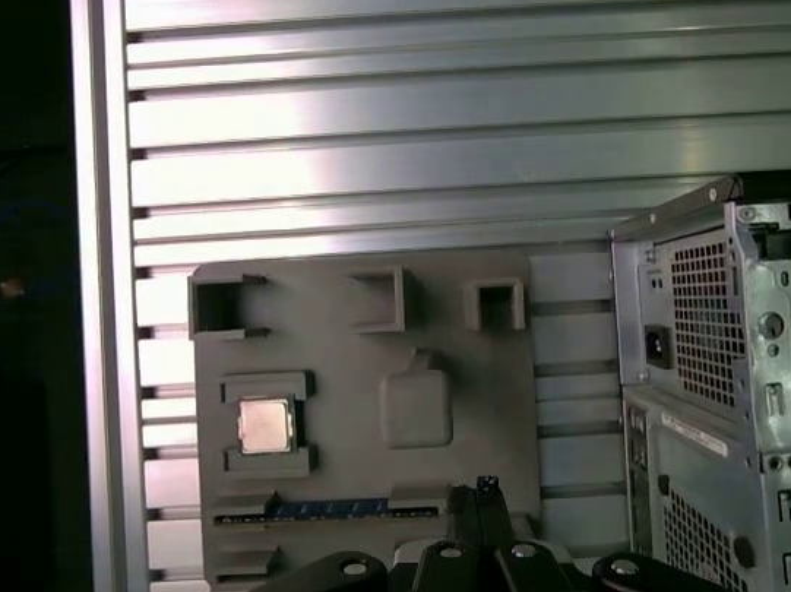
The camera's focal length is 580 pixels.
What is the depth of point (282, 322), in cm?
37.5
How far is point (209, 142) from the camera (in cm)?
38.7
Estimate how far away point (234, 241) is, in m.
0.384
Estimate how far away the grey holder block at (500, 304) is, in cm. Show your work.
Actual size ≈ 3.4 cm
Endpoints: (466, 306), (524, 303)
Size in the image = √((524 - 466)² + (306 - 303)²) = 58 px
Distance from the camera = focal length · actual size / size in the image = 580 · 3.4 / 58 = 34.0 cm
